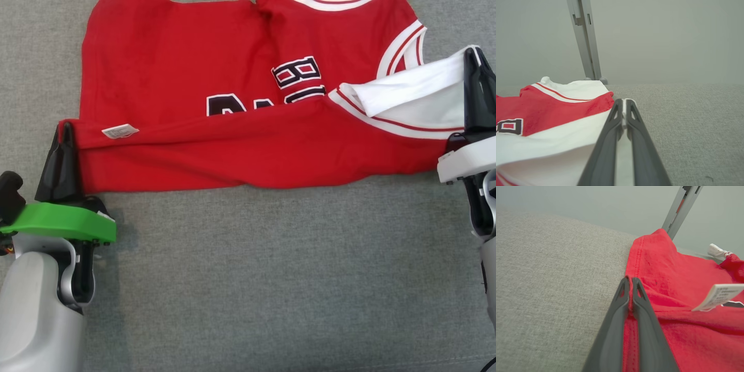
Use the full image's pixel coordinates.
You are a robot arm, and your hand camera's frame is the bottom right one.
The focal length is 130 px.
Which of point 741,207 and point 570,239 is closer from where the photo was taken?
point 570,239

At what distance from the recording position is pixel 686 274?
196 millimetres

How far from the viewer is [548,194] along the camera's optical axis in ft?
1.500

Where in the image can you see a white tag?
(719, 296)

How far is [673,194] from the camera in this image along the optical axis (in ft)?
1.437

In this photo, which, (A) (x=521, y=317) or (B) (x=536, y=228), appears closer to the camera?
(A) (x=521, y=317)

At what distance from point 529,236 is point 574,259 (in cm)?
8.1

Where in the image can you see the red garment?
(693, 333)

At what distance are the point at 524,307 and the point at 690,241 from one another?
2.153ft

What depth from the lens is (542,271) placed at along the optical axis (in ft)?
0.471

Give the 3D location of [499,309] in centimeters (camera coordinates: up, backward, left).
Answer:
(-2.6, -10.7, 10.1)

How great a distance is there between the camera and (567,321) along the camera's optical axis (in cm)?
11.2

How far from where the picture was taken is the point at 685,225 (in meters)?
0.521

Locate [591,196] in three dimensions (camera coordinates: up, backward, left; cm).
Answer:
(31.1, -46.0, 10.5)

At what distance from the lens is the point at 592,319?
4.63 inches

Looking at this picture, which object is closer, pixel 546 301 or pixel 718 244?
pixel 546 301

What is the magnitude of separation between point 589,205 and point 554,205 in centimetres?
13.6

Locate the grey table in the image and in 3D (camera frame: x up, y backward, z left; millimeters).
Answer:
[526, 289], at (-10, -124, 90)

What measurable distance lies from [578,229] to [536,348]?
0.199m

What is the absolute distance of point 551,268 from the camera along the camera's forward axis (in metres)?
0.149
